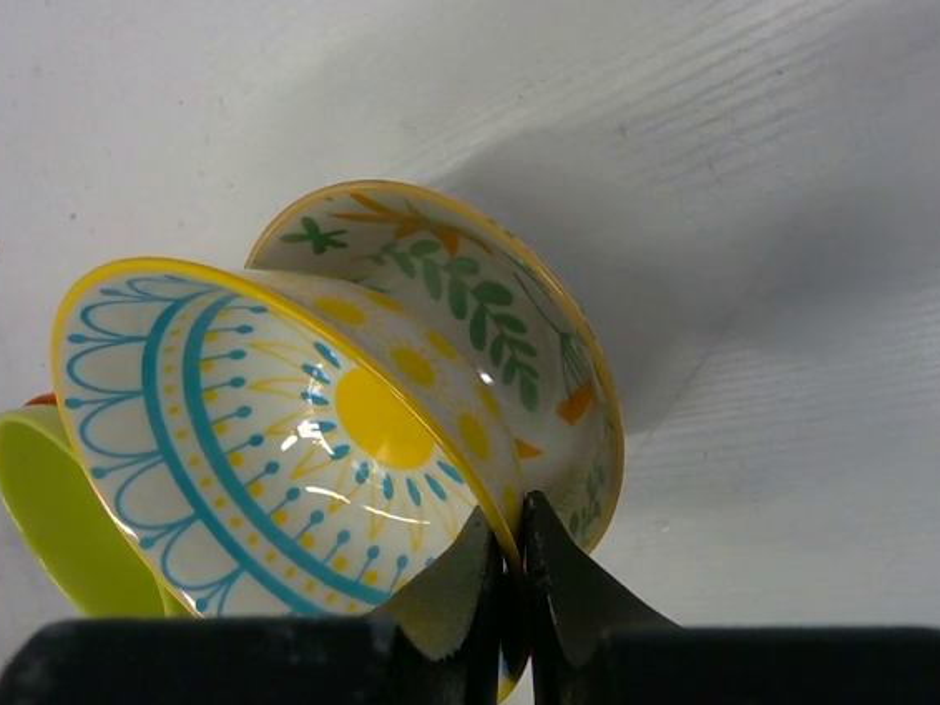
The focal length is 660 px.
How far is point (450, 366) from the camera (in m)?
0.134
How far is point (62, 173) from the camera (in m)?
0.268
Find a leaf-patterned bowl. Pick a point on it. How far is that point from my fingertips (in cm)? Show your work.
Where the fingertips would meet: at (517, 488), depth: about 14.9 cm
Leaf-patterned bowl: at (407, 241), depth: about 18.7 cm
Forward = object depth - fingertip depth = 18.7 - 14.9 = 3.8 cm
Right of the fingertips: about -3.2 cm
Down from the fingertips: about -6.6 cm
Total distance = sqrt(forward^2 + right^2 + down^2) = sqrt(3.8^2 + (-3.2)^2 + (-6.6)^2) = 8.3 cm
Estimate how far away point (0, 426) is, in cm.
24.5
